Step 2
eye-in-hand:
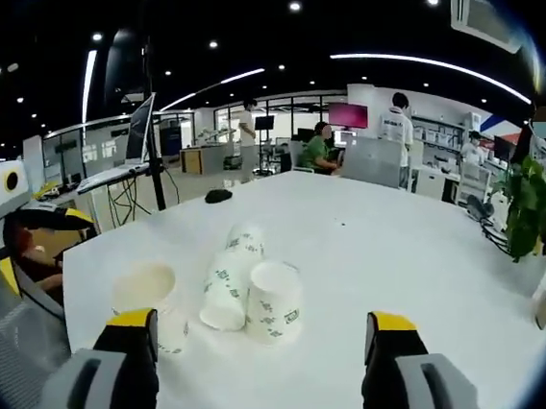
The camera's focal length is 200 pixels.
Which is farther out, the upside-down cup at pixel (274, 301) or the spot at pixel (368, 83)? the spot at pixel (368, 83)
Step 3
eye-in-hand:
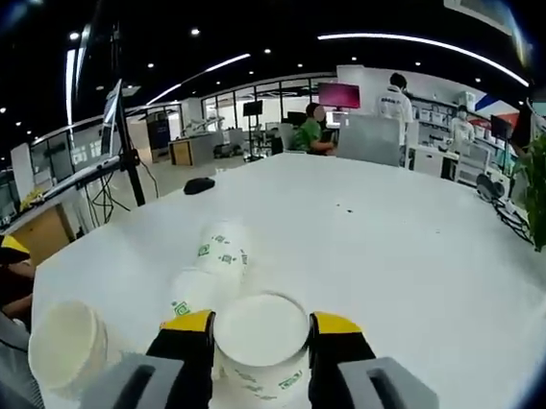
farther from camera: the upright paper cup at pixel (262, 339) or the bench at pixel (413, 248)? the bench
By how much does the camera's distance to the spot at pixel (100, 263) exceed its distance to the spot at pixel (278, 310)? 0.16m
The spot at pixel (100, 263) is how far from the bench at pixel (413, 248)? 0.56m
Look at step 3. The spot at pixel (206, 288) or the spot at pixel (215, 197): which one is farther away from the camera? the spot at pixel (215, 197)
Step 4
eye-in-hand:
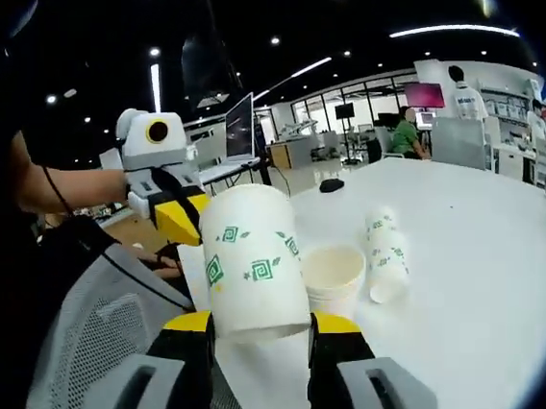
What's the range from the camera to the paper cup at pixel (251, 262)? 0.11m
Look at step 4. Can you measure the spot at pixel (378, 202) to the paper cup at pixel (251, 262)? 0.53m
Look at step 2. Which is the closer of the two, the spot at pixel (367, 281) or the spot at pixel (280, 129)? the spot at pixel (367, 281)
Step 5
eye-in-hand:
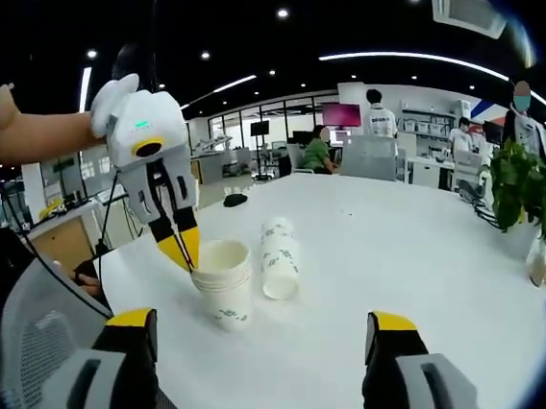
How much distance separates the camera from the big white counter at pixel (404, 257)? 0.36m
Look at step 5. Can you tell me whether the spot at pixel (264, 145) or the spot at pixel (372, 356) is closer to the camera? the spot at pixel (372, 356)
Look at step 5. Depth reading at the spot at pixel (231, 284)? 0.20m
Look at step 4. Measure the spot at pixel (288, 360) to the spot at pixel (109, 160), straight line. 6.65m
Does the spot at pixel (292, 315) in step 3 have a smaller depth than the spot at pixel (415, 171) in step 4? yes
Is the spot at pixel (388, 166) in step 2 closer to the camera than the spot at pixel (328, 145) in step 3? yes
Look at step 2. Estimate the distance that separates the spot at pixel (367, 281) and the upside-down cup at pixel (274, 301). 0.20m
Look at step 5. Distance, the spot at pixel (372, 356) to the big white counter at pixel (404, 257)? 0.37m
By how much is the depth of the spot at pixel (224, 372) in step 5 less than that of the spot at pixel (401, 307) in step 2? 0.06m
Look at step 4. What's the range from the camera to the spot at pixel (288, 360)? 0.18m
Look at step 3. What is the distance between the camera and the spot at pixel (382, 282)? 0.22m
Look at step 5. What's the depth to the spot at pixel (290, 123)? 5.44m
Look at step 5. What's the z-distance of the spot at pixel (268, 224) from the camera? 0.42m
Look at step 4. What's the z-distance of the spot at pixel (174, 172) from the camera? 0.21m
